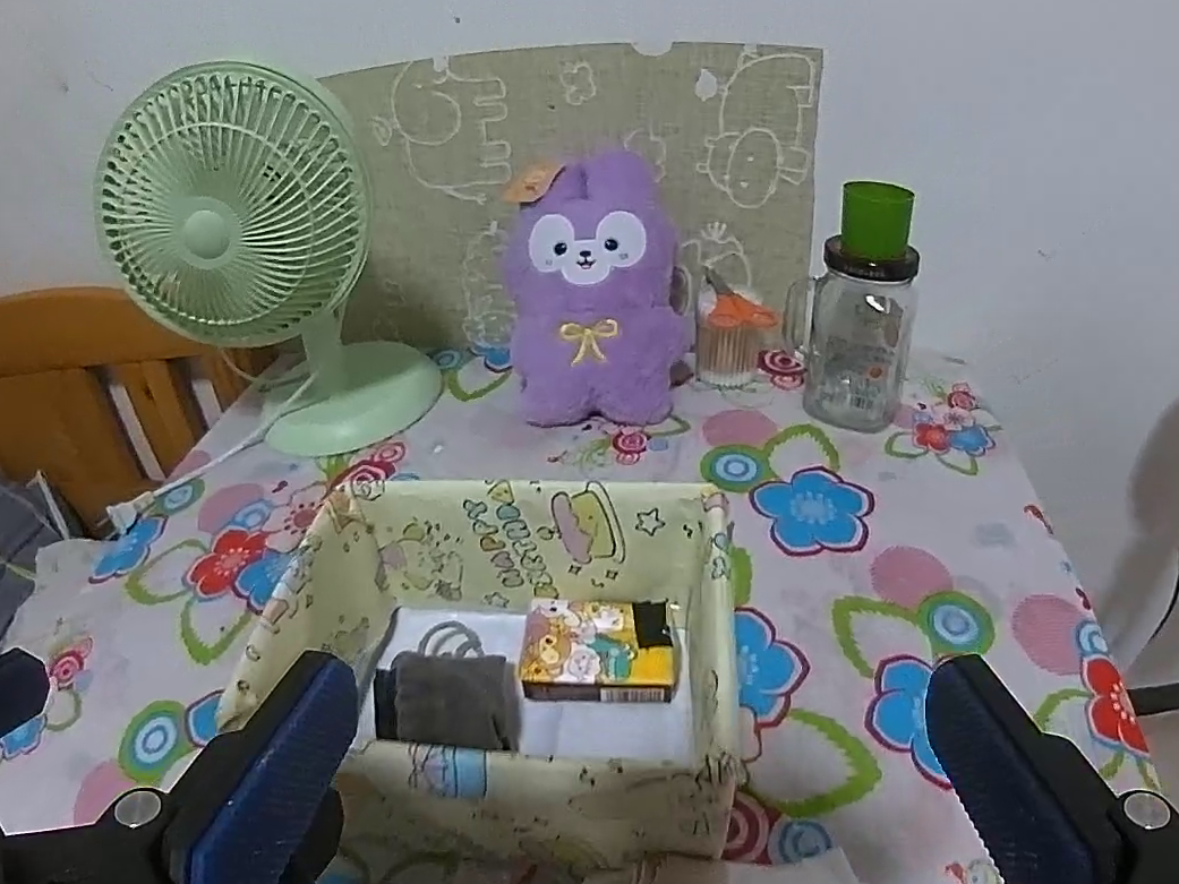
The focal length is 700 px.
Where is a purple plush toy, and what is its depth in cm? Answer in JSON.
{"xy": [598, 333], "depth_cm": 51.6}
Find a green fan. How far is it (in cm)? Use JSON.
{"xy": [233, 195], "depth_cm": 36.5}
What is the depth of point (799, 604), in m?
0.392
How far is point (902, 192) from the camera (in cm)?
45.0
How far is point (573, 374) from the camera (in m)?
0.523
